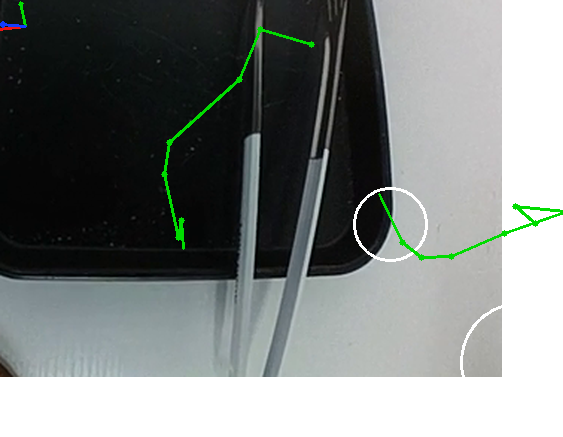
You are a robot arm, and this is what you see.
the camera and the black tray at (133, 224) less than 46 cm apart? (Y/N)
Y

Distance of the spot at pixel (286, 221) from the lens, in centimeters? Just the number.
29.7

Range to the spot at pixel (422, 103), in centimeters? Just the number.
34.1

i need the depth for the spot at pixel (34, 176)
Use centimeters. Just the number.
25.4

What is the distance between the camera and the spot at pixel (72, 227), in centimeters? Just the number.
25.8

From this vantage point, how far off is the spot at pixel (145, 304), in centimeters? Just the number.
26.7

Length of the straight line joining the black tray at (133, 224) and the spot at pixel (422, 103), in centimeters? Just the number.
21.1

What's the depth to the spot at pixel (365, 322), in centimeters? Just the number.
30.8

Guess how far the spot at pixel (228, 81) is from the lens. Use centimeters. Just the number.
29.6

